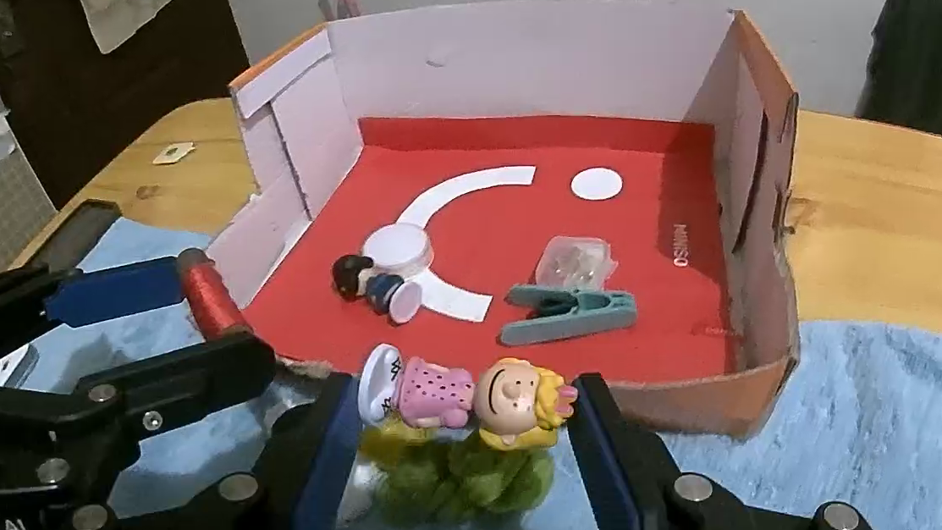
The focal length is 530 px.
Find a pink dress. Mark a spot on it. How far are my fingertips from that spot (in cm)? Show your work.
Where the fingertips would meet: at (465, 397), depth ~ 12.9 cm
Pink dress: at (466, 390), depth ~ 12.2 cm
Ahead = object depth - fingertip depth = 12.2 - 12.9 = -0.7 cm
Right of the fingertips ~ 0.0 cm
Down from the fingertips ~ -0.4 cm
Straight-line distance = sqrt(ahead**2 + right**2 + down**2) = sqrt((-0.7)**2 + 0.0**2 + (-0.4)**2) = 0.8 cm
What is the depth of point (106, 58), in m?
1.049
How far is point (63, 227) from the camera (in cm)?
42.0
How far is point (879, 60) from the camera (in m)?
0.854
